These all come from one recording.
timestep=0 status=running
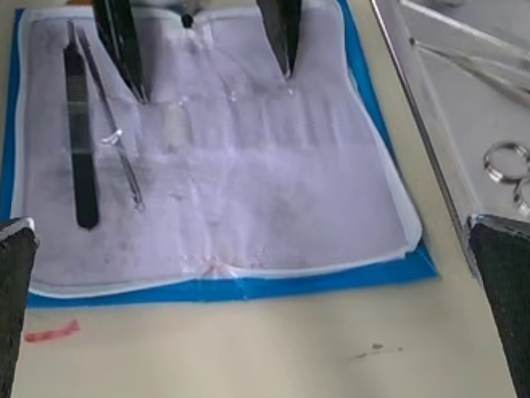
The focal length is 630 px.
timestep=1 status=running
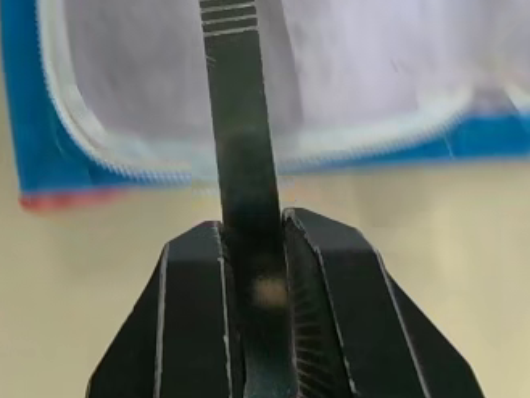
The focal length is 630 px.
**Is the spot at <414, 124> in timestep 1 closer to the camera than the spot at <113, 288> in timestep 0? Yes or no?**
Yes

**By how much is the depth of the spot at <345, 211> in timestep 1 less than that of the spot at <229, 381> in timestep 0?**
11.2 centimetres

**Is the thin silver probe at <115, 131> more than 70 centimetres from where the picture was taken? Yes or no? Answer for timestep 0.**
No

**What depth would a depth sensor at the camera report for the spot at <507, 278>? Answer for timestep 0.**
9.5 centimetres

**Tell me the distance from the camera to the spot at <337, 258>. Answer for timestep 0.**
26.4 centimetres

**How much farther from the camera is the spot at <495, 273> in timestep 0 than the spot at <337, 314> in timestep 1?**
2.9 centimetres

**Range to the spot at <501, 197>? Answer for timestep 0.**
30.9 centimetres

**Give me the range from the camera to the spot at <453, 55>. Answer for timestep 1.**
12.4 centimetres

